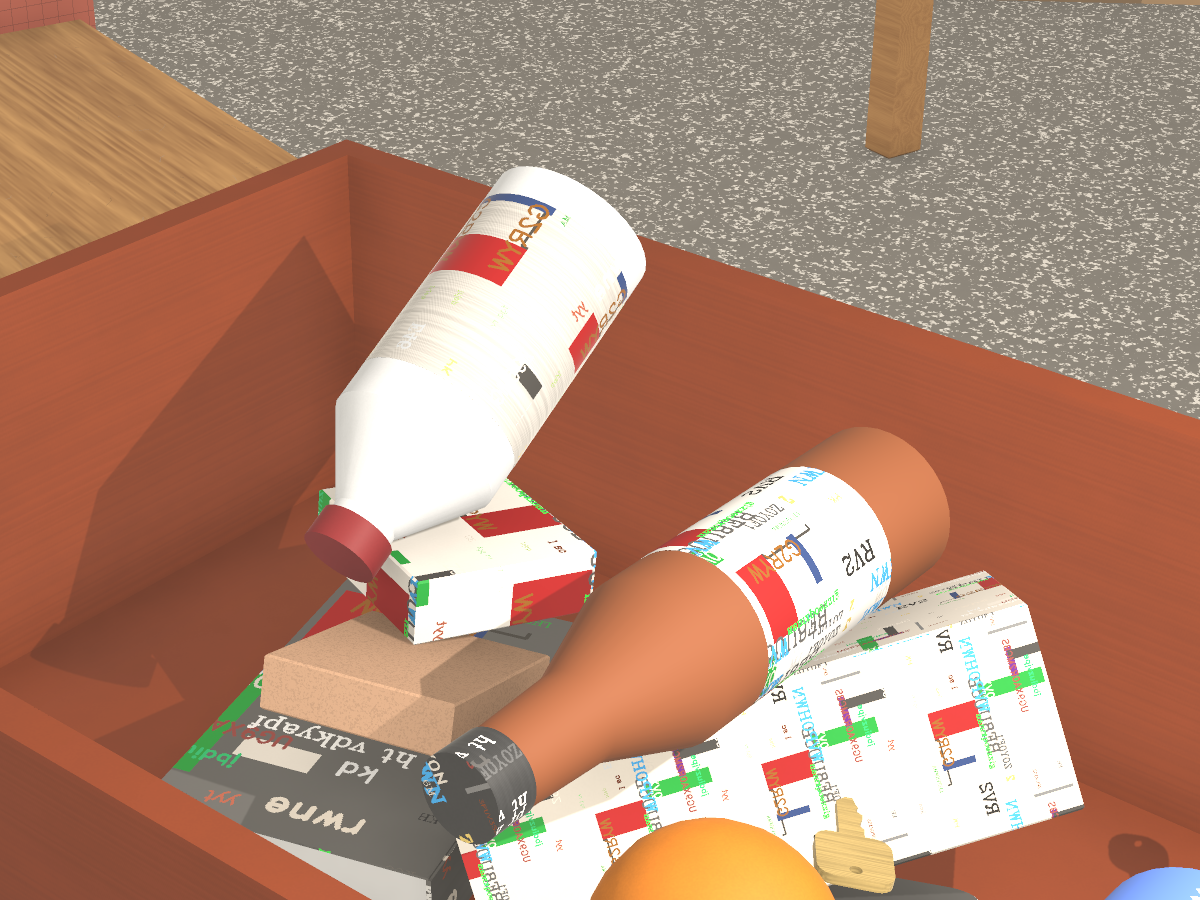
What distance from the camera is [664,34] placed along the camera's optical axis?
12.052ft

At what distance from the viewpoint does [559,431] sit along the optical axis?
3.365ft

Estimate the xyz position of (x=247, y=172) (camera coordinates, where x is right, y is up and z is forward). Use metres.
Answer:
(-0.228, 0.180, 1.468)

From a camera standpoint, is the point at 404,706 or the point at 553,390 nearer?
the point at 404,706

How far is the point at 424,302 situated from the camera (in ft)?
2.81

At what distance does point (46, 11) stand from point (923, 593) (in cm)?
110.9

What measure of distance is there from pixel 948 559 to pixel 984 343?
182.9 centimetres

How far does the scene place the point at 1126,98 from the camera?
3446mm

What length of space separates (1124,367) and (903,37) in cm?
69.7

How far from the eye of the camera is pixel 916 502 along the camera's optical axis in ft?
2.59

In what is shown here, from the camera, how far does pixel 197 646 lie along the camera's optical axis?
98.8 cm

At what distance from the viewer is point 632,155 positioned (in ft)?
10.54

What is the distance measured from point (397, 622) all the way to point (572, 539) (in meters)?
0.08

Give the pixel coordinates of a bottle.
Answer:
(474,364)

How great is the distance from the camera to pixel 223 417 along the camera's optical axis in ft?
3.39

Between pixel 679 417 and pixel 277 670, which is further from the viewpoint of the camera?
pixel 679 417

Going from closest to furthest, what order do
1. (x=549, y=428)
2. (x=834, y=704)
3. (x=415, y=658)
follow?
(x=834, y=704)
(x=415, y=658)
(x=549, y=428)

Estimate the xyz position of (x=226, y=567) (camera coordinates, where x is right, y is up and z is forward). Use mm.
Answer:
(-172, -54, 1045)
